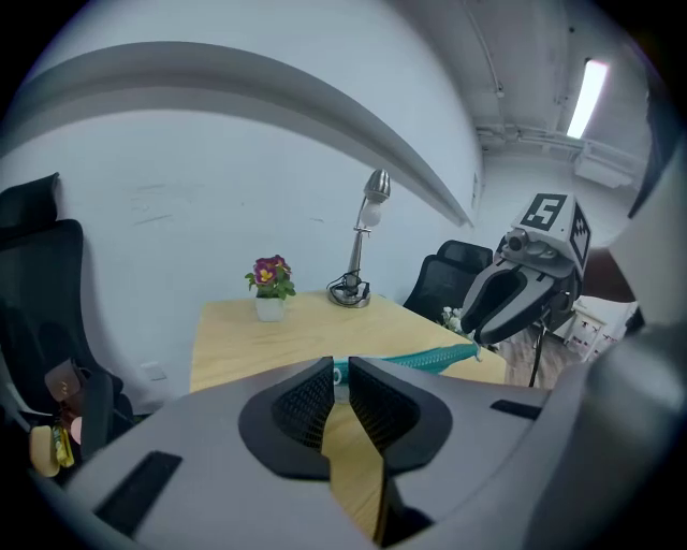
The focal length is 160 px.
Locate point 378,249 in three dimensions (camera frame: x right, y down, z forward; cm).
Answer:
(24.0, -17.8, 108.1)

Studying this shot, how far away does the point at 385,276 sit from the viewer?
1.24 meters

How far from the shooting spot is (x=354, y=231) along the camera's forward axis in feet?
2.93

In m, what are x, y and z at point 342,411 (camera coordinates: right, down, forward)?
(0.000, 0.190, 0.187)

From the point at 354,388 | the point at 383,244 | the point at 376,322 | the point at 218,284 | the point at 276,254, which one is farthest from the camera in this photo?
the point at 383,244

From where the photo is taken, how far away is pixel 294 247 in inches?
27.17

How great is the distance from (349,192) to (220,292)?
0.75 meters

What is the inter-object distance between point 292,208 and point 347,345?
0.57m

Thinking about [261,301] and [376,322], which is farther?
[376,322]

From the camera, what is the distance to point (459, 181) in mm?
1489

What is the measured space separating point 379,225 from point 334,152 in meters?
0.52

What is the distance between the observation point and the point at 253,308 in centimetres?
41.3

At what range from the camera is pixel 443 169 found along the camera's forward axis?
112.0 centimetres

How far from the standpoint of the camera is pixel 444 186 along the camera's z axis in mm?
1228

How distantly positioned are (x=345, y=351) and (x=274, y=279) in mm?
213

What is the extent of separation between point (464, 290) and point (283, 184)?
1091 millimetres

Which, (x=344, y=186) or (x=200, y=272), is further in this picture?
(x=344, y=186)

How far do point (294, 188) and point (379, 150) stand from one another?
1.994 feet

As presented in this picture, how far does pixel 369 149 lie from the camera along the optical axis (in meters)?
0.78

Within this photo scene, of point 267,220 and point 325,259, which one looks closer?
point 267,220

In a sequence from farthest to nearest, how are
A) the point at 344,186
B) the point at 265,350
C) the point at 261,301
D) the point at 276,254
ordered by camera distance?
1. the point at 344,186
2. the point at 276,254
3. the point at 261,301
4. the point at 265,350

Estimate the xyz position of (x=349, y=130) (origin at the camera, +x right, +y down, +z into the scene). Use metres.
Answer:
(0.031, -0.739, 0.660)

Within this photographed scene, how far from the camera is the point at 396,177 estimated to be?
99.5 cm
